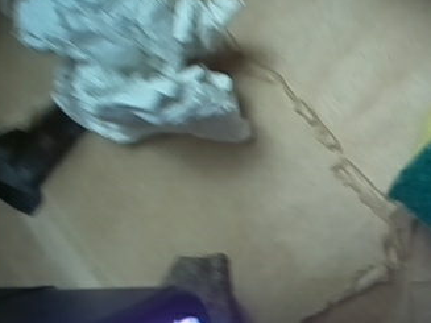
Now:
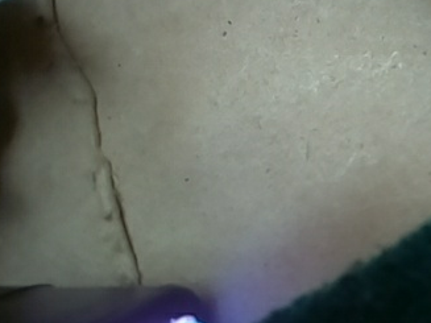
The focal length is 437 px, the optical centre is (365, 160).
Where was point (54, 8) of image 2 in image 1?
[237, 46]
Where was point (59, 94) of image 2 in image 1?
[261, 83]
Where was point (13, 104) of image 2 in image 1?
[238, 98]
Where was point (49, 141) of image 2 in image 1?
[266, 107]
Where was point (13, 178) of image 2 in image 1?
[255, 131]
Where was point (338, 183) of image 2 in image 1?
[409, 64]
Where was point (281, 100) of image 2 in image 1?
[367, 40]
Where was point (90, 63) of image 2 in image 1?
[269, 63]
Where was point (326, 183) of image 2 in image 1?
[404, 67]
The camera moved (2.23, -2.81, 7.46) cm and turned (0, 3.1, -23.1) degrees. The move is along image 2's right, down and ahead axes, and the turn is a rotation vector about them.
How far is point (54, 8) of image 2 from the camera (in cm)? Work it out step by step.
Match in image 1: (237, 46)
Lens distortion: too large to triangulate
Estimated depth ≈ 7.3 cm
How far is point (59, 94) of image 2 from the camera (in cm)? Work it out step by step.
Match in image 1: (261, 83)
Lens distortion: too large to triangulate
Estimated depth ≈ 7.2 cm
